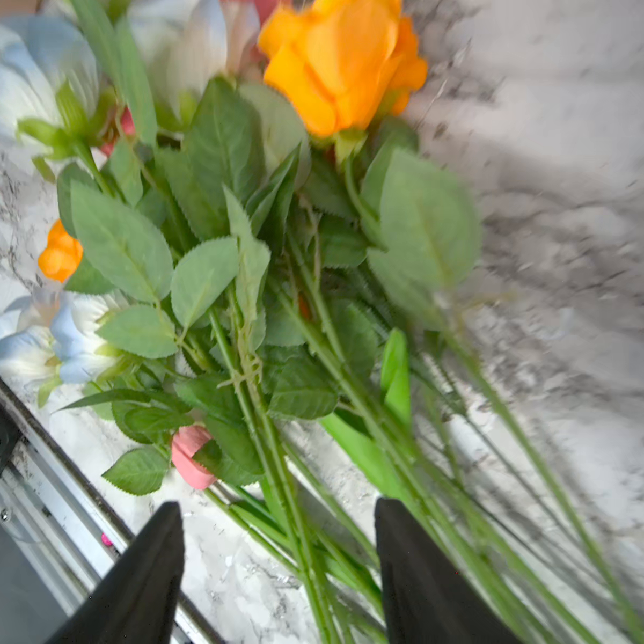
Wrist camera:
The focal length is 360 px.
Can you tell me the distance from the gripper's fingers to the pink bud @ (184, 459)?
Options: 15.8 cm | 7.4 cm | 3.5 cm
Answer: 15.8 cm
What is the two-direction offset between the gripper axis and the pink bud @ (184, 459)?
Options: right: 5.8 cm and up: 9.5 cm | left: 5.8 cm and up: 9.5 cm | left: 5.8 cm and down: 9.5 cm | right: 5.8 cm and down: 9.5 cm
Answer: left: 5.8 cm and down: 9.5 cm
